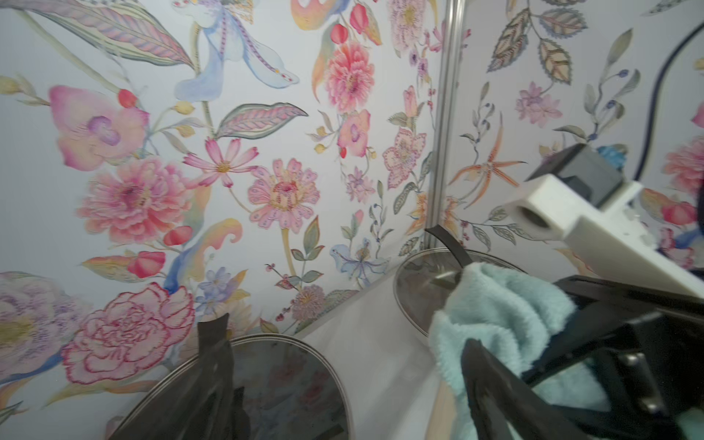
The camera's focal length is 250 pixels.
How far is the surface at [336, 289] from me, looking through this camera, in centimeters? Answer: 64.1 cm
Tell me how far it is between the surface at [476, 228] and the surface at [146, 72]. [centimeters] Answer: 78.5 cm
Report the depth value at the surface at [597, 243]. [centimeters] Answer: 13.5 cm
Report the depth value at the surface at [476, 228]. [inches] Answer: 28.7 in
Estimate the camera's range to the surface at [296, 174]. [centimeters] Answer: 47.8 cm
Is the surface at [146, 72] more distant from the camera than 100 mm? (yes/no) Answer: yes
